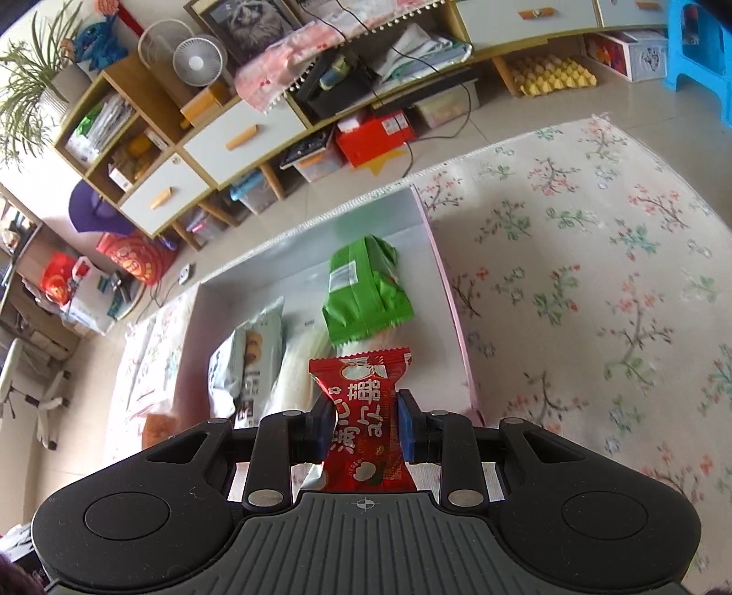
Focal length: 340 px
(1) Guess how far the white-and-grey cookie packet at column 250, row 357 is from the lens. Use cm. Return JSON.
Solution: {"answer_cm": 26.8}
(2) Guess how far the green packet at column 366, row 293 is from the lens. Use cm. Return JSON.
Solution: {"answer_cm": 21.2}
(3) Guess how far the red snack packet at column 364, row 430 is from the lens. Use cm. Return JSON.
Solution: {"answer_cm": 11.5}
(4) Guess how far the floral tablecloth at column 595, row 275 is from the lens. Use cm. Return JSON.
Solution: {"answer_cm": 20.3}
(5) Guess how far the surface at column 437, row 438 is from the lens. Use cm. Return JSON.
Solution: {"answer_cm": 8.7}
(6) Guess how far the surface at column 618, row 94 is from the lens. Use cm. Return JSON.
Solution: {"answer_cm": 67.6}
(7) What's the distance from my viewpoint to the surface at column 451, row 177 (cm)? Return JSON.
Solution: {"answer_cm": 31.9}
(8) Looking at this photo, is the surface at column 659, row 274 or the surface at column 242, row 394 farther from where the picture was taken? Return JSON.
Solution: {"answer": "surface at column 242, row 394"}
